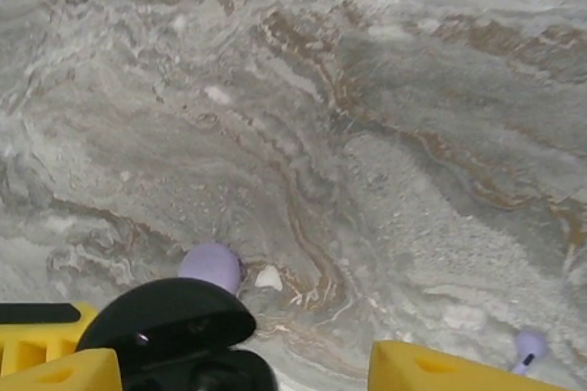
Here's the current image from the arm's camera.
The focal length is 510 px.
Q: Gust hitting the black case @ 192,379 on its centre-facing side: would it move right or left in the photo?
a: left
b: right
A: a
Q: Which side of the frame should the arm head for if it wants to avoid the lilac earbud @ 527,348: left or right?
a: left
b: right
A: a
